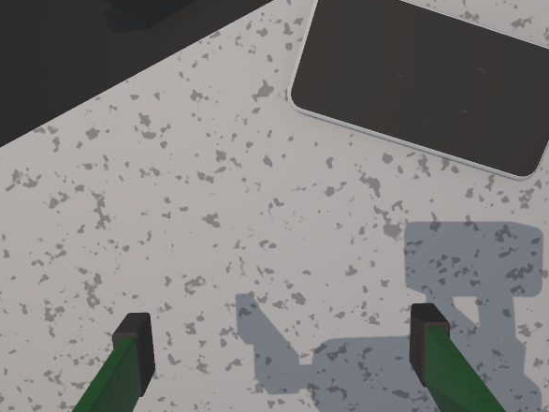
Question: Next: the phone at (430, 79) or the point at (157, 282), which is closer to the camera?
Answer: The phone at (430, 79).

Question: What's the z-distance of the point at (242, 77) from the camera in cm?
Answer: Approx. 24.8 centimetres.

Question: depth from camera for the point at (459, 125)
Give it in cm.
Answer: Approx. 24.3 centimetres.

Question: Depth to the point at (529, 12), please. Give it in cm.
Answer: Approx. 23.7 centimetres.

Question: If I'm looking through this camera, how far away is the point at (538, 129) in cm?
Answer: Approx. 24.2 centimetres.

